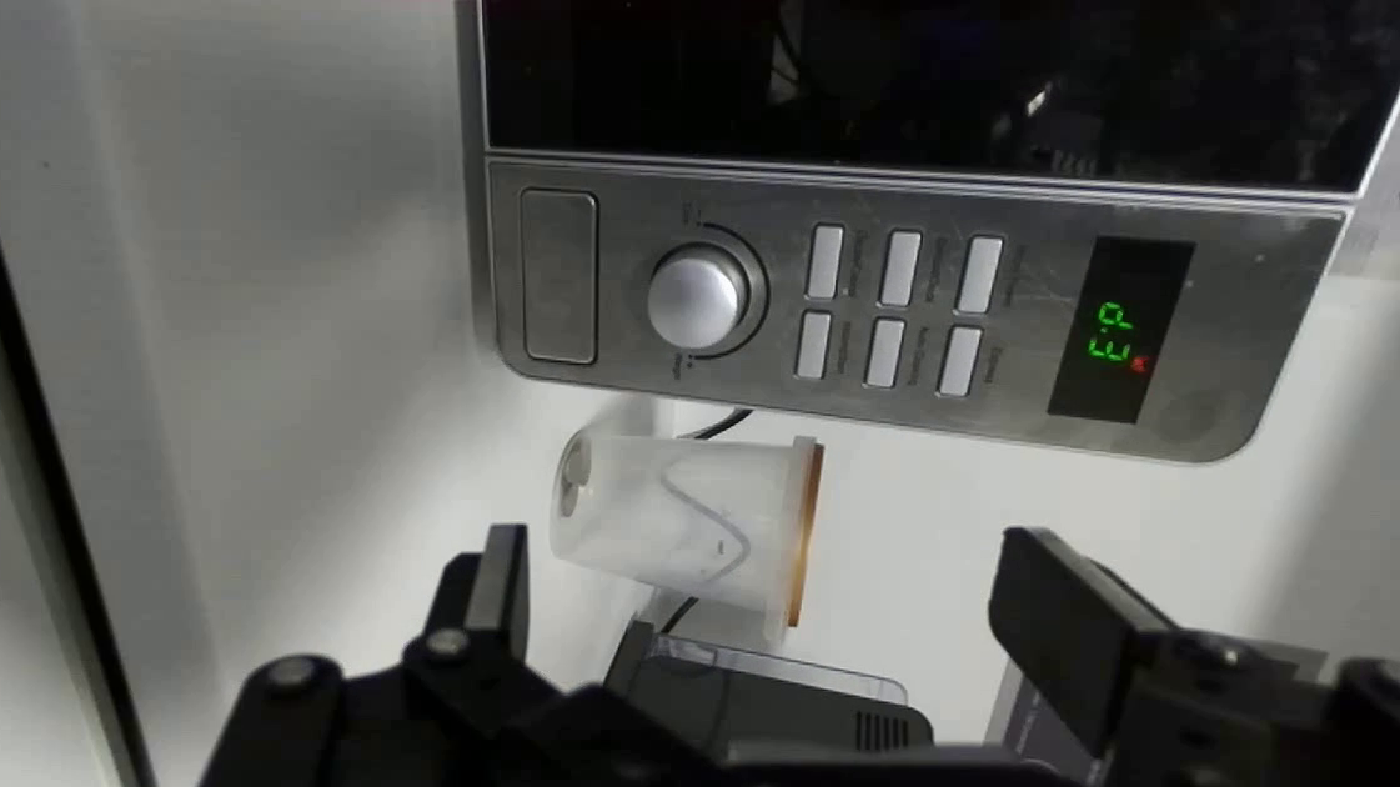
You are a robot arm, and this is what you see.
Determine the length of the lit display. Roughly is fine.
0.05 m
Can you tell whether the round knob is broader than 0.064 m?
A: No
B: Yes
A
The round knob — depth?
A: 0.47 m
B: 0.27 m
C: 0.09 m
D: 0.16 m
B
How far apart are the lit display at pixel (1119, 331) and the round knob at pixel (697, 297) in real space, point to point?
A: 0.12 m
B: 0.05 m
A
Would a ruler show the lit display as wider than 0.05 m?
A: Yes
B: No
B
